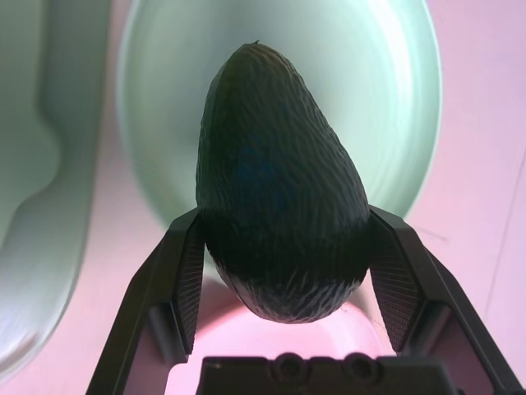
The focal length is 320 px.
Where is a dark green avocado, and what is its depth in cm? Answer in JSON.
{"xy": [279, 223], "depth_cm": 8.5}
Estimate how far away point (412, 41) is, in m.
0.19
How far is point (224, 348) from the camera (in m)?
0.18
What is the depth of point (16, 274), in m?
0.14
